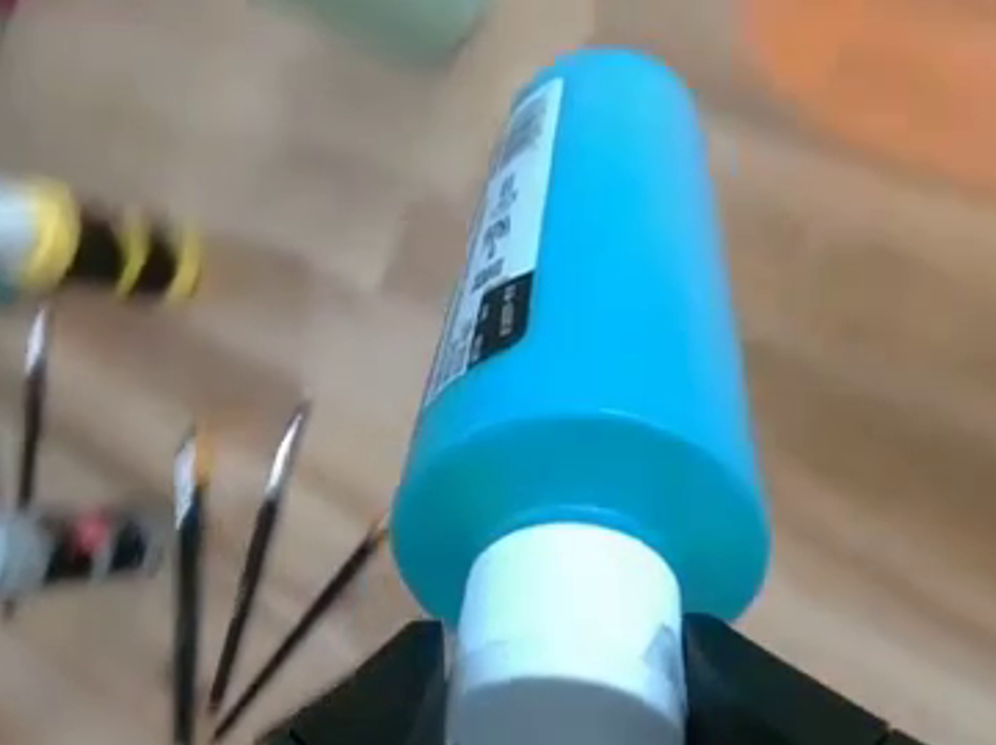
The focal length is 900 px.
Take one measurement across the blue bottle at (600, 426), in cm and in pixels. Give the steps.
Real size ≈ 4.5 cm
Edge pixels: (410, 456), (745, 404)
Apparent size = sqrt((745 - 410)^2 + (456 - 404)^2) = 339 px
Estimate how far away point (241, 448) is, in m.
0.378
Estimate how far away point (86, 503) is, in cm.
42.4
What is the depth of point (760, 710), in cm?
7.8
